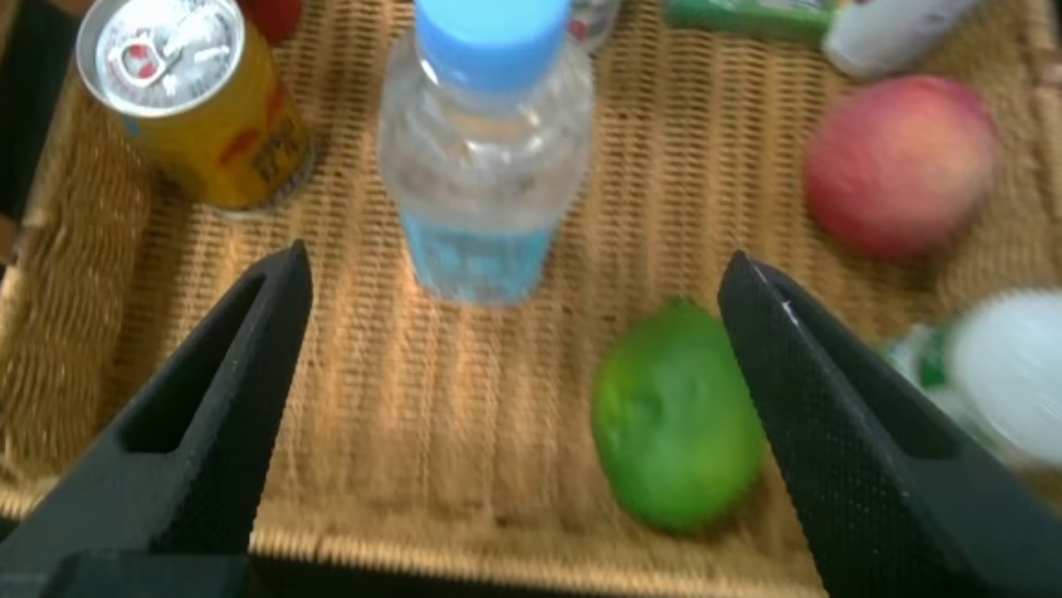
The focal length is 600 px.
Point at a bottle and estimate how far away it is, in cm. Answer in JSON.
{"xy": [485, 123], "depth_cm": 14.5}
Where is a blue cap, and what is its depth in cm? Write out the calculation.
Location: (488, 4)
Edges: (417, 27), (565, 27)
Size in pixels = 565 - 417 = 148 px
Actual size ≈ 3.1 cm
Distance = focal length * actual size / size in pixels = 600 * 3.1 / 148 = 12.6 cm
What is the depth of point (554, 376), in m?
0.27
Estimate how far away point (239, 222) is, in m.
0.29
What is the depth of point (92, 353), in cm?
25.9
